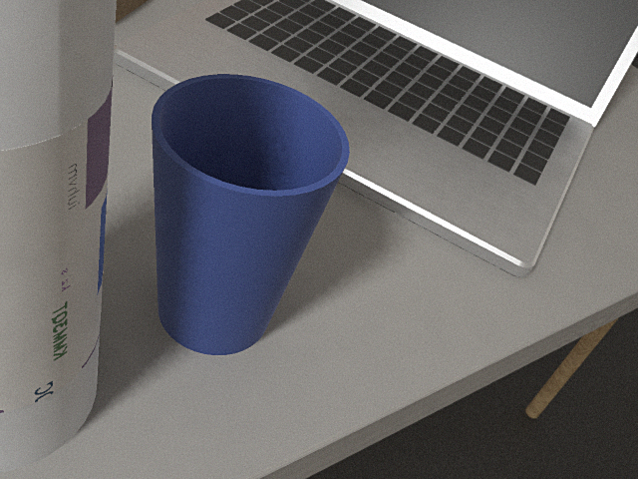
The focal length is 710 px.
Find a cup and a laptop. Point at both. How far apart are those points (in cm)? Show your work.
Cup: pixel (229, 227), depth ≈ 25.7 cm
Laptop: pixel (427, 97), depth ≈ 51.4 cm
Offset in the image plane ≈ 14.8 cm
Depth offset = 51.4 − 25.7 = 25.7 cm
Distance = √(offset in the image plane² + depth offset²) = √(14.8² + 25.7²) = 29.7 cm
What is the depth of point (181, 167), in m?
0.245
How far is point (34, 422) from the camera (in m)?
0.251
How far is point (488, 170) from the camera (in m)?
0.467
